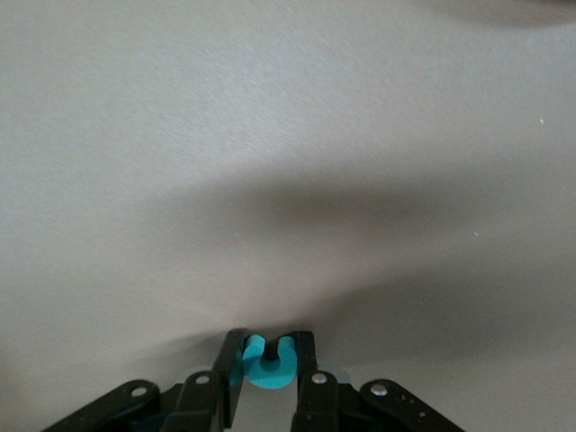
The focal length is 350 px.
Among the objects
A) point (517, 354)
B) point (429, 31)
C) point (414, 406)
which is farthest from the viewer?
point (517, 354)

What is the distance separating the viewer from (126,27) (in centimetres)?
13.4

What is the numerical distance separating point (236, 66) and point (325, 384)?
121mm

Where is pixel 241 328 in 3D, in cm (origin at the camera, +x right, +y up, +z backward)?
(-2.2, -4.9, -15.6)

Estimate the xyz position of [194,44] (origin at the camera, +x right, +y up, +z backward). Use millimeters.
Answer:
(-37, 68, -135)

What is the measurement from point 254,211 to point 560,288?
13.5cm

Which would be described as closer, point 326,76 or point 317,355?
point 326,76

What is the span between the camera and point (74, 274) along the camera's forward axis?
15.3 centimetres

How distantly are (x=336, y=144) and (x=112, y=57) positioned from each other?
9.5 cm

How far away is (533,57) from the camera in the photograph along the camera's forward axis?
0.435 feet

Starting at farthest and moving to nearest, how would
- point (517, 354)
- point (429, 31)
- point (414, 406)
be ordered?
point (517, 354), point (429, 31), point (414, 406)

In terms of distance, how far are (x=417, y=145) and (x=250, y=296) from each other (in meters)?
0.094

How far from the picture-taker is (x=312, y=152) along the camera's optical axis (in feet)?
0.463

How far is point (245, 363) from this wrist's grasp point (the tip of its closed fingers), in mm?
22

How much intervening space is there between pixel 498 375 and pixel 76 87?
219 millimetres

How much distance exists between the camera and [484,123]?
13.7 cm

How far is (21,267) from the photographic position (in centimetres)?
15.3

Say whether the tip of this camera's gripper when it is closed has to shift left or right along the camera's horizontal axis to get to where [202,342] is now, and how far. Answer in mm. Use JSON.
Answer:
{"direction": "left", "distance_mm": 29}

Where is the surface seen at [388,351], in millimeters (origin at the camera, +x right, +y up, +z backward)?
(44, -59, -156)

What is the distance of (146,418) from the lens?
0.343 ft

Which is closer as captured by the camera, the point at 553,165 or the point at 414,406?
the point at 414,406

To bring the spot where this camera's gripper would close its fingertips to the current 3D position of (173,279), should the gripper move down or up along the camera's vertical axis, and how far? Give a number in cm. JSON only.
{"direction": "up", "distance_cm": 3.6}

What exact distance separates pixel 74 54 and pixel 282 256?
0.116 meters

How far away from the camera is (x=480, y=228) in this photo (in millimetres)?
145

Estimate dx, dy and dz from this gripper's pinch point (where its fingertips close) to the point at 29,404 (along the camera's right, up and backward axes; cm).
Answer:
(-11.4, -2.6, -0.1)

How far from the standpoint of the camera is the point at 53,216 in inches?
5.84

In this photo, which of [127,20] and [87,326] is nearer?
[127,20]
